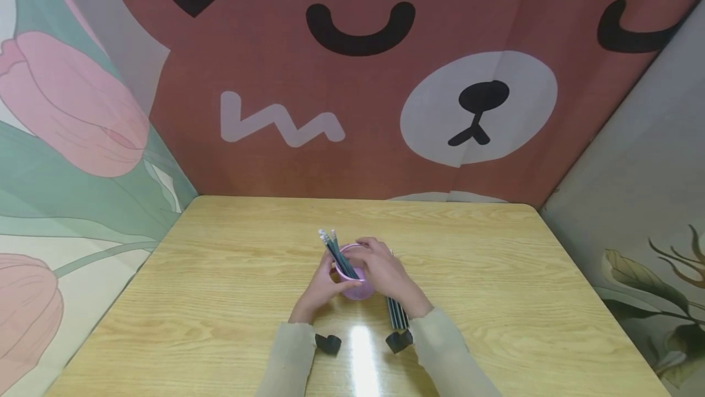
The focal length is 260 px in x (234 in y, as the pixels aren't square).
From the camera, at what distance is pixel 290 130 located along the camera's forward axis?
1.978 feet

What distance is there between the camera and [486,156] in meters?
0.650

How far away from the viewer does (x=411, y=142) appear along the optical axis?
0.624 m

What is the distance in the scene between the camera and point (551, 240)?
658 millimetres

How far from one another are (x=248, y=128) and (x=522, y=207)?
0.777 meters

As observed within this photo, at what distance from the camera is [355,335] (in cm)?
47.5

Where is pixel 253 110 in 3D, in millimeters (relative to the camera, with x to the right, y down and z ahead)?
(-215, -219, 579)

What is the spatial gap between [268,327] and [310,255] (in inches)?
7.36

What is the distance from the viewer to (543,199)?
28.68 inches

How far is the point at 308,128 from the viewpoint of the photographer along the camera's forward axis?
60.0 centimetres

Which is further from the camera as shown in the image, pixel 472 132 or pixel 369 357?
pixel 472 132

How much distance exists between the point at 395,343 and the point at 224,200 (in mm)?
621

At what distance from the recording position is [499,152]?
2.103 ft

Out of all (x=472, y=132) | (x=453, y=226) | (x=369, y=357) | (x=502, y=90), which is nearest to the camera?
(x=369, y=357)

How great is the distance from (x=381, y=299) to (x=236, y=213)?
0.471m

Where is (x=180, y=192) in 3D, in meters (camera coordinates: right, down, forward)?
(-0.472, -0.019, 0.725)

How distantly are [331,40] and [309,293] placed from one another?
1.658 feet

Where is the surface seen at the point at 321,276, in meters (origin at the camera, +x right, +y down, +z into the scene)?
(-0.053, 0.161, 0.483)

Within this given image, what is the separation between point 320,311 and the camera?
1.689ft

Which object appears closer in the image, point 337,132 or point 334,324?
point 334,324

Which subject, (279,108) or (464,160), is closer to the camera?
(279,108)

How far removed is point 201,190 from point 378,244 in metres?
0.571

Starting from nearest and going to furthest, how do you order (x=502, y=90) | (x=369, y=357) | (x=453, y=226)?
(x=369, y=357), (x=502, y=90), (x=453, y=226)
